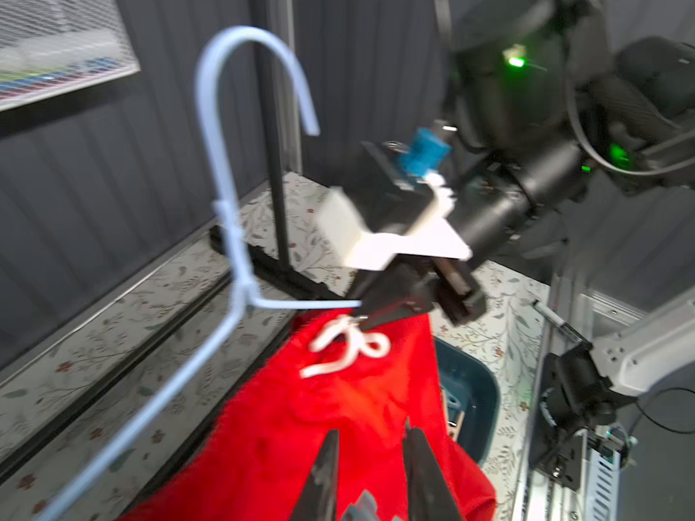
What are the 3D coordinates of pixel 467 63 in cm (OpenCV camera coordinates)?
(6.2, -9.5, 16.4)

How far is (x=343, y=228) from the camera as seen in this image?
14.6 cm

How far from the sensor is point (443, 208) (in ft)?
0.50

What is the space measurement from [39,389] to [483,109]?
66.4 cm

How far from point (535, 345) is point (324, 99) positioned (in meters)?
0.67

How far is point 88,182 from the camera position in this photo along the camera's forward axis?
0.54 metres

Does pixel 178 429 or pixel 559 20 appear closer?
pixel 559 20

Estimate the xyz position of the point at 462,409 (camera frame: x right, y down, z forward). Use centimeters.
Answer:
(18.4, 22.1, 50.4)

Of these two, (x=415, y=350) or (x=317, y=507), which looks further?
(x=415, y=350)

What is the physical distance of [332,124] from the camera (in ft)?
2.62

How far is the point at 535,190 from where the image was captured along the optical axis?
19.8 centimetres

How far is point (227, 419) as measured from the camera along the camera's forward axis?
17.6 centimetres

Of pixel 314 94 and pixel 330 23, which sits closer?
pixel 330 23

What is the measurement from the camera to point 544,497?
1.423ft

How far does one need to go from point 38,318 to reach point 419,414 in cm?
62.9

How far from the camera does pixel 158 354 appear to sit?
0.55 meters

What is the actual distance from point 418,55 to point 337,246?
591mm
